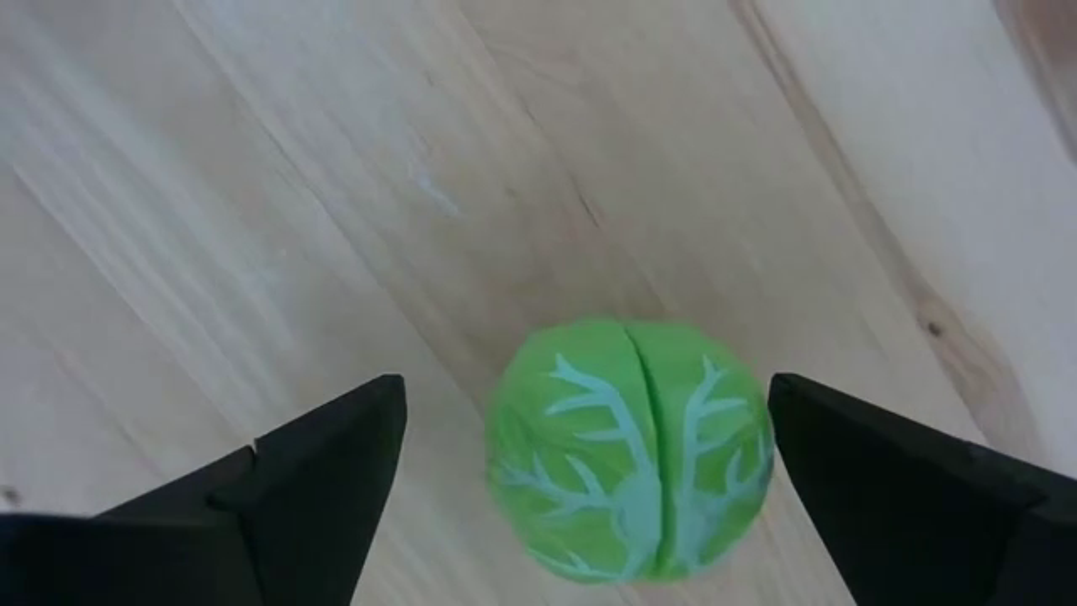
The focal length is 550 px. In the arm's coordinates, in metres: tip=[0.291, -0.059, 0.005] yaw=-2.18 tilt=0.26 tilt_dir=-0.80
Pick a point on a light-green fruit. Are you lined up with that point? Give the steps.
Light-green fruit: at (630, 440)
Where the gripper would land: (593, 403)
Gap right in the image ~ 0.002 m
Gap up in the image ~ 0.000 m
Image right, in the arm's axes = (cos(yaw), sin(yaw)) = (cos(-2.18), sin(-2.18)) = (-0.572, -0.820)
Image up, in the arm's axes = (-sin(yaw), cos(yaw)) = (0.820, -0.572)
Move = gap right * image right + gap up * image up = 0.002 * (-0.572, -0.820) + 0.000 * (0.820, -0.572) = (-0.001, -0.002) m
Goal = tip + move = (0.291, -0.059) + (-0.001, -0.002) = (0.290, -0.061) m
Distance to move = sqrt((-0.001)**2 + (-0.002)**2) = 0.002 m
Lined up (within 0.02 m)? 0.002 < 0.02, so yes
